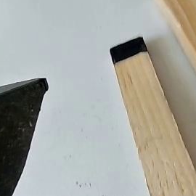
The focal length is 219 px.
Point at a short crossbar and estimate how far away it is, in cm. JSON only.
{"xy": [160, 149], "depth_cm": 11.9}
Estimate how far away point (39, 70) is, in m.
0.176
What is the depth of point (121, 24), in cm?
18.2
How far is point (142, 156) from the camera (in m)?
0.119
